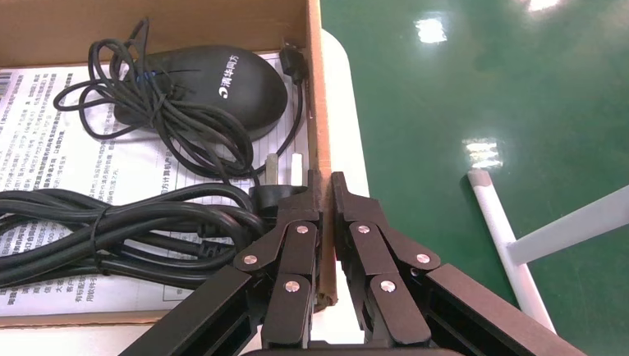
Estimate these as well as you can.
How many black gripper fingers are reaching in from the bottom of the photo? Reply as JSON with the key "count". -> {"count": 2}
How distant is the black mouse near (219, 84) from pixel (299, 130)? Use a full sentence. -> Measured in 3D, the distance from pixel (299, 130) to the black mouse near (219, 84) is 55 mm.
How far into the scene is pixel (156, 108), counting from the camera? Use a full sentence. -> Measured from the camera, pixel (156, 108) is 197 mm away.
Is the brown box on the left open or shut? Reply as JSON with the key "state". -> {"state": "open"}
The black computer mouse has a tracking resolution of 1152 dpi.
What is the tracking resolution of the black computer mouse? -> The mouse's tracking resolution is 1152 dpi.
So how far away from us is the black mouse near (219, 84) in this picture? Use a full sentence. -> The depth of the black mouse near (219, 84) is 205 mm.
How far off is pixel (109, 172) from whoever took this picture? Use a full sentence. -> The distance from the camera to pixel (109, 172) is 222 mm.
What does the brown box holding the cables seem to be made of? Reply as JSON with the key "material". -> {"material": "cardboard"}
